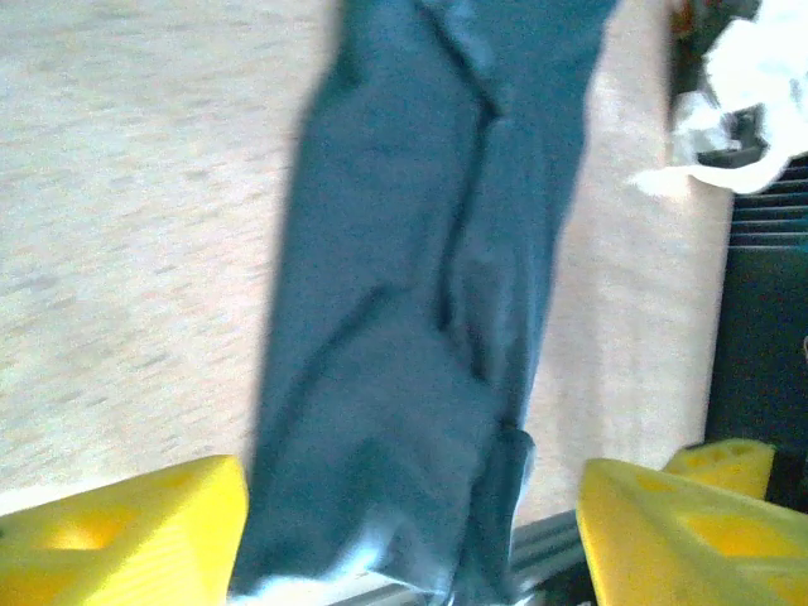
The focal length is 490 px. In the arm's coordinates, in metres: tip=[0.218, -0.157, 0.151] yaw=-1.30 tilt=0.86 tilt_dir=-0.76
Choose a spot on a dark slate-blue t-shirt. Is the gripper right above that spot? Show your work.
Dark slate-blue t-shirt: at (417, 316)
Going straight down, the gripper lands at: (162, 369)
Gap right in the picture ≈ 0.136 m
Gap up in the picture ≈ 0.013 m
Picture right, in the arm's axes = (cos(yaw), sin(yaw)) = (cos(-1.30), sin(-1.30)) = (0.267, -0.964)
Picture up, in the arm's axes = (-sin(yaw), cos(yaw)) = (0.964, 0.267)
Move = gap right × picture right + gap up × picture up = 0.136 × (0.267, -0.964) + 0.013 × (0.964, 0.267) = (0.049, -0.128) m
New position = tip + move = (0.218, -0.157) + (0.049, -0.128) = (0.267, -0.285) m
Length of the move = √(0.049² + (-0.128)²) = 0.137 m
Lined up (within 0.02 m)? 0.137 ≥ 0.02, so no
